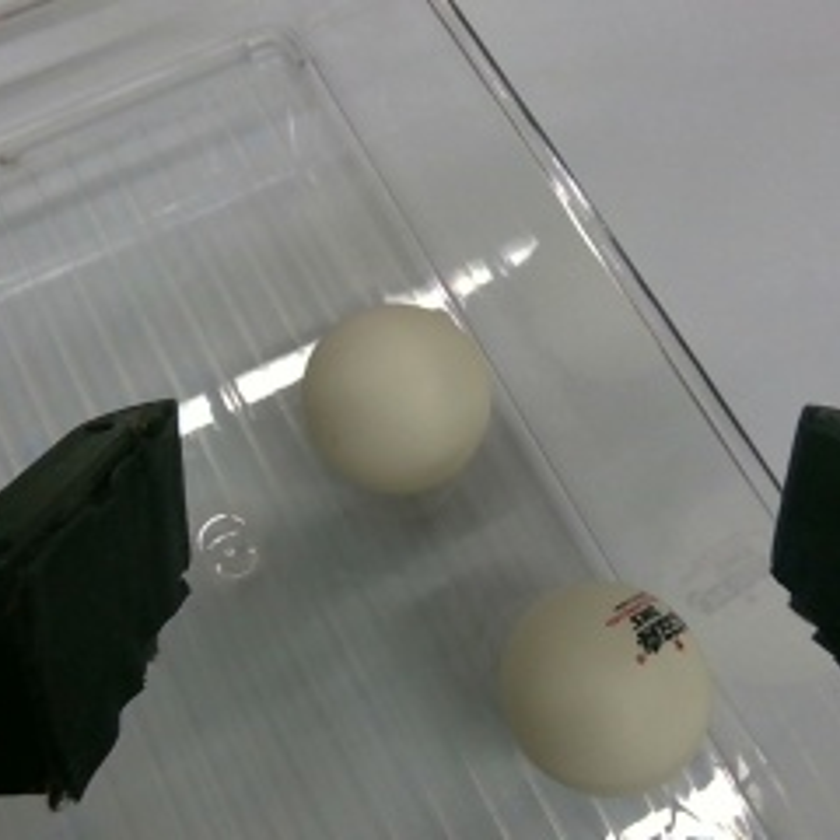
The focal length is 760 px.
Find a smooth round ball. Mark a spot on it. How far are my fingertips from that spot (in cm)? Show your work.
Where the fingertips would meet: at (478, 471), depth: about 11.4 cm
Smooth round ball: at (393, 372), depth: about 15.6 cm
Ahead = object depth - fingertip depth = 15.6 - 11.4 = 4.2 cm
Right of the fingertips: about -1.4 cm
Down from the fingertips: about -1.7 cm
Total distance = sqrt(ahead^2 + right^2 + down^2) = sqrt(4.2^2 + (-1.4)^2 + (-1.7)^2) = 4.7 cm
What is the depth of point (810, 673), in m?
0.18
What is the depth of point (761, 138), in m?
0.21
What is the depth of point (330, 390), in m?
0.16
